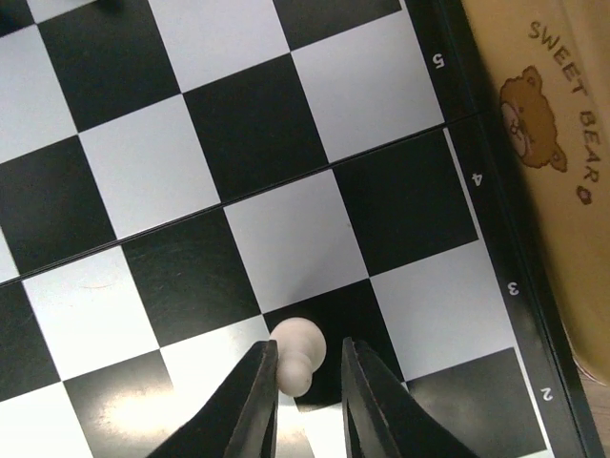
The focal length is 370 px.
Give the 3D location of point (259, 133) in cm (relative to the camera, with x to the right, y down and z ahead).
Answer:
(-1.2, -2.6, 10.1)

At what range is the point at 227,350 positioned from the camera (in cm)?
10.6

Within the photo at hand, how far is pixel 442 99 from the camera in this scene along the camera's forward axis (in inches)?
3.89

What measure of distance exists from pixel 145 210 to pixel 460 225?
8.7 centimetres

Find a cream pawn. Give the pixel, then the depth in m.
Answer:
[303, 334], 0.099 m

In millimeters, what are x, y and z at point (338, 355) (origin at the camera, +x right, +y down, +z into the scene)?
(10, 36, 105)

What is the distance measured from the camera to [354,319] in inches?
4.09

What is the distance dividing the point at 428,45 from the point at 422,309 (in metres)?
0.071

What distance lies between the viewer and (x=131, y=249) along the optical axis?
10.5cm

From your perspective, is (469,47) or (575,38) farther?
(469,47)

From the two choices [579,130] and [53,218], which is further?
[53,218]

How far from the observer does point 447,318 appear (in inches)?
4.05

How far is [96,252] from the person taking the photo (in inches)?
4.15

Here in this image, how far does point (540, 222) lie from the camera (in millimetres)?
104

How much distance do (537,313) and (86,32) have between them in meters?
0.146

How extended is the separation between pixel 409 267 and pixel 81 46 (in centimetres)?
10.9

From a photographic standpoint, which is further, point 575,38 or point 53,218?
point 53,218

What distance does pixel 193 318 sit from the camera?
10.5 cm

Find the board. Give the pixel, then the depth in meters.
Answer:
(287, 95), 0.100 meters
